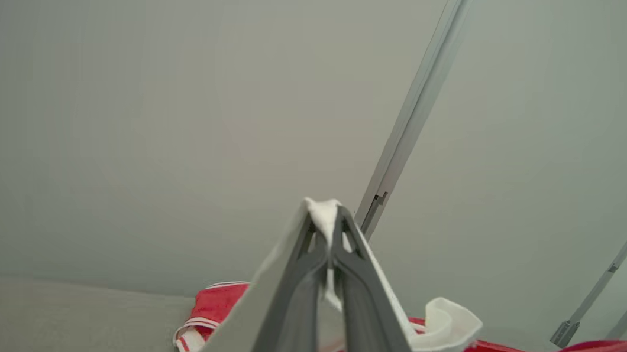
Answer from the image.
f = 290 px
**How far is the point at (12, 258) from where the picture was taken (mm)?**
Approximately 530 mm.

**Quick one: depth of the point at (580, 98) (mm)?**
Looks like 673 mm.

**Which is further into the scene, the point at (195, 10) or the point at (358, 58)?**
The point at (358, 58) lies farther out.

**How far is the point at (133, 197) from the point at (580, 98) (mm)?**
~1027 mm

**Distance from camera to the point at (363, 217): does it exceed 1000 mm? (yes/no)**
No.

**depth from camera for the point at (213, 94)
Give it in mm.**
It's about 505 mm away.

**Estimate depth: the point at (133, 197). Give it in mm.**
About 539 mm.

